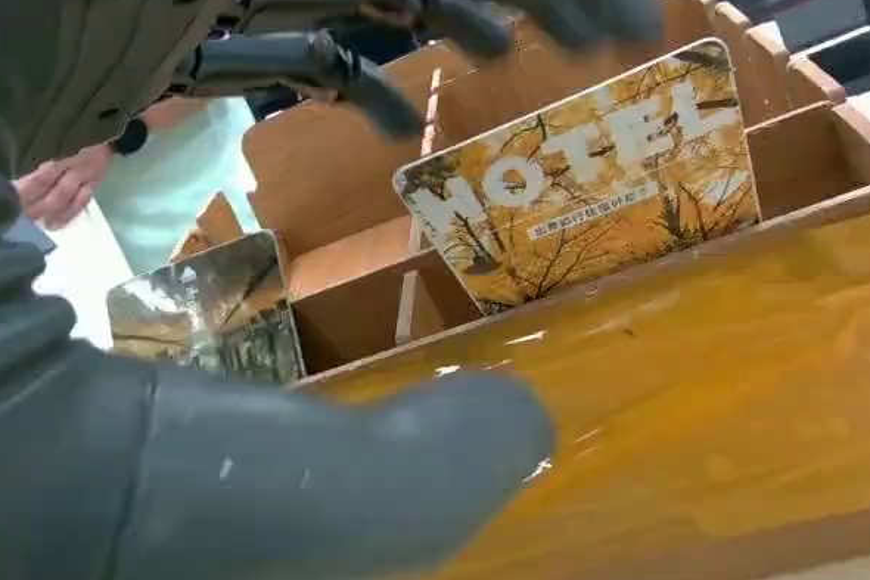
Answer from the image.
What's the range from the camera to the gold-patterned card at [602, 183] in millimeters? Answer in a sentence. The gold-patterned card at [602, 183] sits about 102 millimetres away.
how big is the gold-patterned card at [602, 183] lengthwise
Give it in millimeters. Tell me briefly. Roughly 52 millimetres at its longest.
